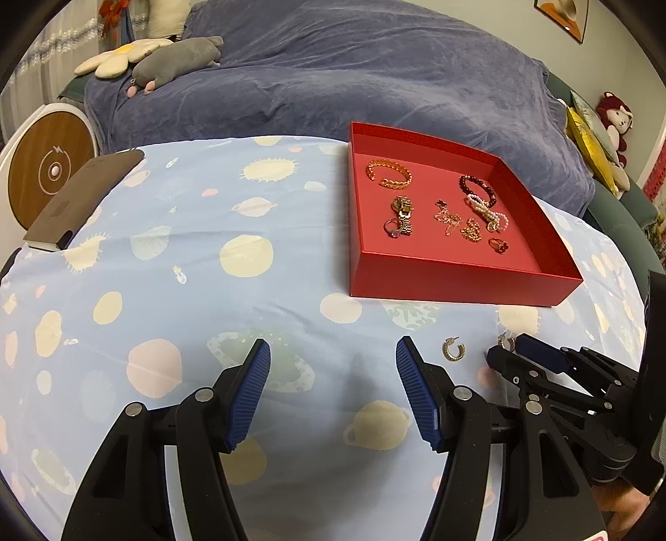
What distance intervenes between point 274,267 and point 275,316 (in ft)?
0.141

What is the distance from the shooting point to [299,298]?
0.185m

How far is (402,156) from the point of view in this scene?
0.327 meters

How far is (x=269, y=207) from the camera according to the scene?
240 mm

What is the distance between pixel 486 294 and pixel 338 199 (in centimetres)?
17.1

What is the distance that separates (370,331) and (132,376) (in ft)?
0.572

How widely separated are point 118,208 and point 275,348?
0.265m

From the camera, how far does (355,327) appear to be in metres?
0.176

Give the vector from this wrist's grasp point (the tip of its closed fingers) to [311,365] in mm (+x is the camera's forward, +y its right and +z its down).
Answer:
(27, -14, 20)

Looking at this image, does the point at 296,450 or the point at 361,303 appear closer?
the point at 296,450

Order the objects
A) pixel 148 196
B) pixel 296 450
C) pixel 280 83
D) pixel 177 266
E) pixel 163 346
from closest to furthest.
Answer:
pixel 296 450, pixel 163 346, pixel 177 266, pixel 148 196, pixel 280 83

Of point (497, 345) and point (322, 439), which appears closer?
point (322, 439)

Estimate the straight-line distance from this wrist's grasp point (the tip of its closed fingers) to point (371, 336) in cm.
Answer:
5.0

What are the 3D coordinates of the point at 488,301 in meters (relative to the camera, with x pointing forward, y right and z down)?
(0.198, 0.135, 0.019)

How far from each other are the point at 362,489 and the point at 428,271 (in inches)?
5.71

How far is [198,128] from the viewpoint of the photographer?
647 mm

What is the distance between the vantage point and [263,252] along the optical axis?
0.206m

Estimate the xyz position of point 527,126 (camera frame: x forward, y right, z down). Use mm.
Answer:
(742, 850, -674)

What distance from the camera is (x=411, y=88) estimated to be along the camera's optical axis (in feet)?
2.278

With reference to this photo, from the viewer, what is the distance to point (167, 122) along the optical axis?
613 millimetres

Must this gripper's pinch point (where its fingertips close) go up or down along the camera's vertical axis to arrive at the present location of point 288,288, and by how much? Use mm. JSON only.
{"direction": "up", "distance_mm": 28}

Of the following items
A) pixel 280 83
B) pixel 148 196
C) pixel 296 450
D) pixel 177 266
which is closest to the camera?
pixel 296 450

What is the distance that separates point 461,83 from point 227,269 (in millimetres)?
1233

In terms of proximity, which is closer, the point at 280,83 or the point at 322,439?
the point at 322,439

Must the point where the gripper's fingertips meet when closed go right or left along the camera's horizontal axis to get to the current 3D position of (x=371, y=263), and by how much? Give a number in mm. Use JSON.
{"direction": "right", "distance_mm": 23}

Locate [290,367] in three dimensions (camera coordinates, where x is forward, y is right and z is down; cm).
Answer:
(15.4, -2.8, 5.5)

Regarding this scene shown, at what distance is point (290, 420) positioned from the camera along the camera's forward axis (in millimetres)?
135
